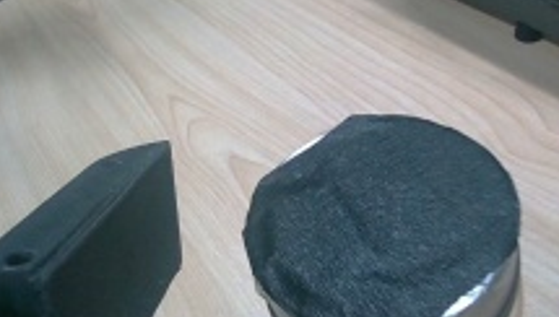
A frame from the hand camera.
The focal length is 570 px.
How far away does the spot at pixel (133, 232) sit from the point where this was shot? Tell me briefly.
I'd estimate 3.4in.

The spot at pixel (128, 63): less than 20in from camera? Yes or no?
Yes.

Tell me the distance between the camera and the spot at pixel (250, 289). Tell me briefly.
It's roughly 9.7in from the lens.

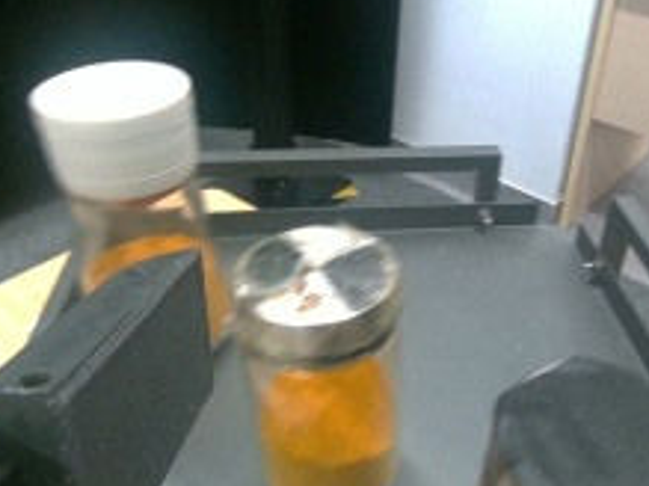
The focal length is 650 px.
How far away does the spot at pixel (297, 161) sit from the point where this was shot? Tell me briefly.
I'd estimate 15.9in.

The spot at pixel (446, 84): less than 100in from camera? Yes or no?
Yes.

Tell me the distance between the camera and the spot at pixel (614, 149). Tell me briefly.
It's roughly 76.9in from the lens.

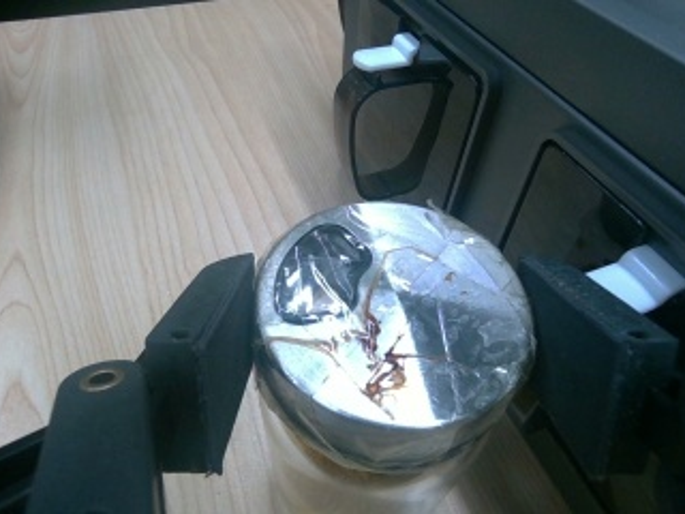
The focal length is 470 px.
How far away does the spot at pixel (307, 277) sit from the point where this was shot? Tell me briefly.
I'd estimate 3.7in.

The spot at pixel (266, 478): less than 14in from camera? Yes or no?
Yes.

Tell me the distance between the camera and the spot at pixel (129, 82). Tell me briefly.
It's roughly 15.2in from the lens.

